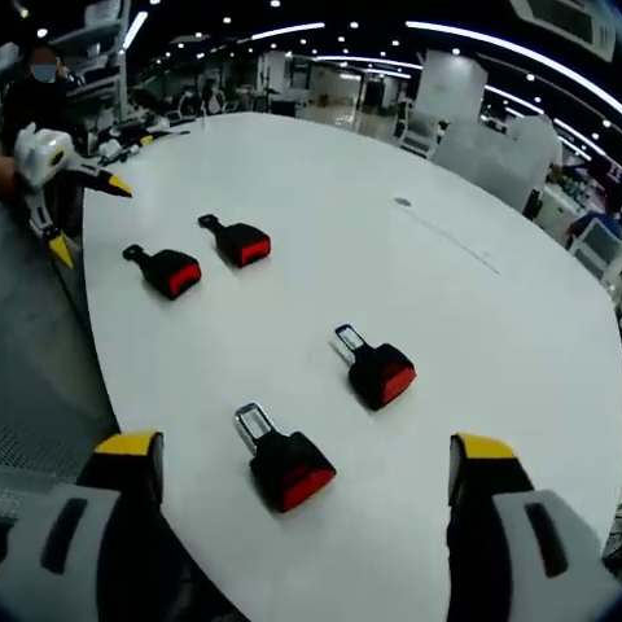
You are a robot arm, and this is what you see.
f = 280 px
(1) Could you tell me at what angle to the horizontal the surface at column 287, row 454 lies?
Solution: 23 degrees
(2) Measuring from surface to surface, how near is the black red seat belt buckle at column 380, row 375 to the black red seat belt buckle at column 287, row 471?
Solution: 2.5 in
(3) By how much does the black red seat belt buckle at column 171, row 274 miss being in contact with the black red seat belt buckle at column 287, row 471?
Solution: 5.7 in
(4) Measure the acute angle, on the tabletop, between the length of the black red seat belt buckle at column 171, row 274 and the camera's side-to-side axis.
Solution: 32 degrees
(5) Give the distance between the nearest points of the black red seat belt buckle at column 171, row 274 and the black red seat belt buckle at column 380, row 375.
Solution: 6.3 in
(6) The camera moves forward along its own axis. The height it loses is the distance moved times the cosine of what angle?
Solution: 43 degrees
